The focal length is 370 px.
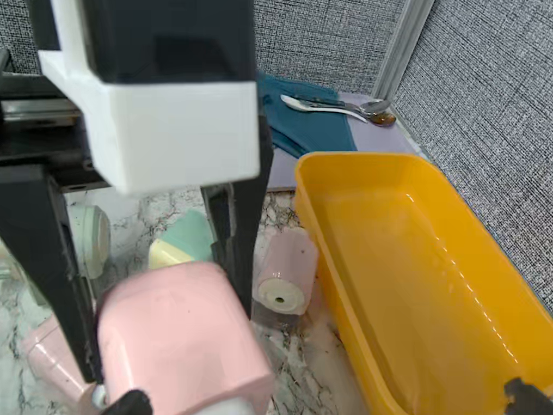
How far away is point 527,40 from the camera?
547mm

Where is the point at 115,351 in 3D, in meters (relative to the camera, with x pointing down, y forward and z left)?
(0.046, 0.137, 0.054)

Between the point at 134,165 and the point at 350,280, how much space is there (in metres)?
0.433

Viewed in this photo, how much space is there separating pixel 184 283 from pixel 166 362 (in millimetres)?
31

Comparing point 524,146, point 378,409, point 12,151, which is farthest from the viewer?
point 524,146

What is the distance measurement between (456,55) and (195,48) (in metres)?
0.777

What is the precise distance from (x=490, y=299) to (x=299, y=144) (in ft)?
1.262

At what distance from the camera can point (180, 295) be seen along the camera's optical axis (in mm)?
152

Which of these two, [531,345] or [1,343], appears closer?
[1,343]

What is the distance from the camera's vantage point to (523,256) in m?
0.558

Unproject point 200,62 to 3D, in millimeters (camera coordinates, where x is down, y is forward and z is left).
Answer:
(-25, 71, 14)

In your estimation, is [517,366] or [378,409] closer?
[378,409]

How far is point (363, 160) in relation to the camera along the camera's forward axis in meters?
0.553

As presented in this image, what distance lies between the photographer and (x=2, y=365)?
13.80 inches

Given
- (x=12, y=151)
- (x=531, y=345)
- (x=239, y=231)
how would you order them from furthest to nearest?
(x=531, y=345) → (x=239, y=231) → (x=12, y=151)

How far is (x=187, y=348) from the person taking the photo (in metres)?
0.138

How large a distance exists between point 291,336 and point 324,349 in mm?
39

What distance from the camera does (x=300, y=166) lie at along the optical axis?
1.648 feet

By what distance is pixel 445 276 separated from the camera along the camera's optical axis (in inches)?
19.79

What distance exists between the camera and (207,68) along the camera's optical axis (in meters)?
0.072

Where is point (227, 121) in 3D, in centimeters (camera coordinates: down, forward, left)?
(-1.6, 7.6, 0.9)

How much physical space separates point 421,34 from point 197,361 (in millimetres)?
855
